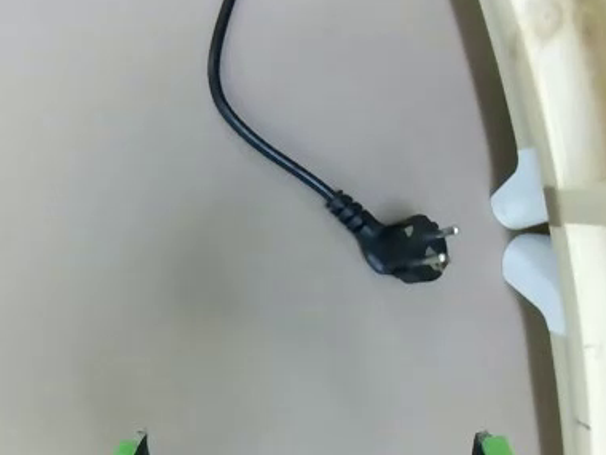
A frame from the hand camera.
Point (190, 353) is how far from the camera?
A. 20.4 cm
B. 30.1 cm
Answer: B
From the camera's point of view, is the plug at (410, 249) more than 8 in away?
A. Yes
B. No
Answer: A
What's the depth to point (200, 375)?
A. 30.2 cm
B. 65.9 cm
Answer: A
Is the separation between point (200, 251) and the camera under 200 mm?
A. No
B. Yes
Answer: A
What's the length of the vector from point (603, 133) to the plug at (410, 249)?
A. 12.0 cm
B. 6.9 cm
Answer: A
